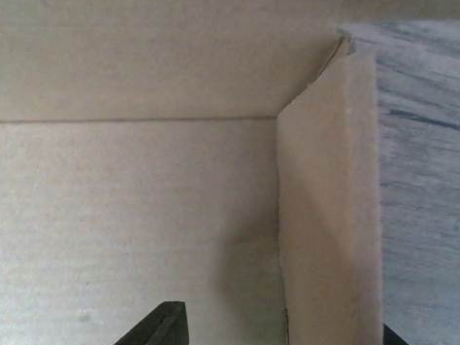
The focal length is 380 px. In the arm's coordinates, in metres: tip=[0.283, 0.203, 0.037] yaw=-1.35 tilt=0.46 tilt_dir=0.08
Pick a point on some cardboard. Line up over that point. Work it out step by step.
Cardboard: at (327, 140)
Spot straight below the gripper: (255, 299)
Error right in the picture ≈ 0.011 m
Error up in the picture ≈ 0.043 m
Picture right, in the arm's axes = (cos(yaw), sin(yaw)) = (cos(-1.35), sin(-1.35)) = (0.219, -0.976)
Picture up, in the arm's axes = (-sin(yaw), cos(yaw)) = (0.976, 0.219)
Move = error right * picture right + error up * picture up = 0.011 * (0.219, -0.976) + 0.043 * (0.976, 0.219) = (0.044, -0.001) m
New position = tip + move = (0.283, 0.203) + (0.044, -0.001) = (0.327, 0.202) m
Distance to move = sqrt(0.044^2 + (-0.001)^2) = 0.044 m
Lined up before moving (within 0.02 m)? 0.044 >= 0.02, so no
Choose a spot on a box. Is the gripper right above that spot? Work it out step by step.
Box: at (163, 134)
Spot straight below the gripper: (255, 299)
Error right in the picture ≈ -0.029 m
Error up in the picture ≈ 0.052 m
Picture right, in the arm's axes = (cos(yaw), sin(yaw)) = (cos(-1.35), sin(-1.35)) = (0.219, -0.976)
Picture up, in the arm's axes = (-sin(yaw), cos(yaw)) = (0.976, 0.219)
Move = error right * picture right + error up * picture up = -0.029 * (0.219, -0.976) + 0.052 * (0.976, 0.219) = (0.044, 0.040) m
New position = tip + move = (0.283, 0.203) + (0.044, 0.040) = (0.327, 0.243) m
Distance to move = sqrt(0.044^2 + 0.040^2) = 0.059 m
Lined up (within 0.02 m)? 0.059 >= 0.02, so no
